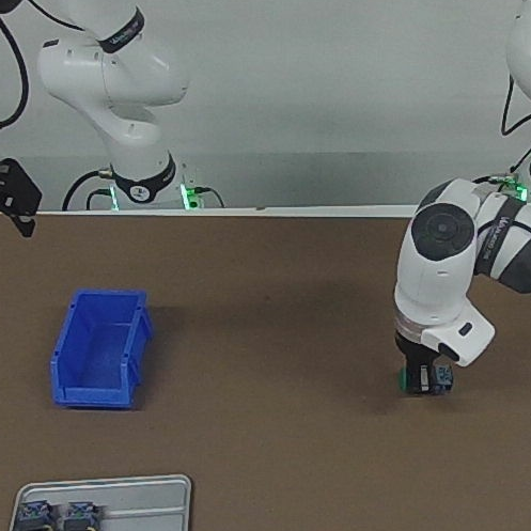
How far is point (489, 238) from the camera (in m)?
0.76
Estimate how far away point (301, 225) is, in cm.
123.0
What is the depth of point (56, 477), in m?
0.92
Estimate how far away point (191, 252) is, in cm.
118.5
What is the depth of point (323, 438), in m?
0.97
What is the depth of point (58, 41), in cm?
108.1
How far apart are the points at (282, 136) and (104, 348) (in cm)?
99.6
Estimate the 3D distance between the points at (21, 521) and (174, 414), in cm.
24.6
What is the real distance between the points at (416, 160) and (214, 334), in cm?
108.0
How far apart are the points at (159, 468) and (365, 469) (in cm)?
29.5
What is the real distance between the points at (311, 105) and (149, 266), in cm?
81.8
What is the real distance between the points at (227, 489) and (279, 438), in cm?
10.6
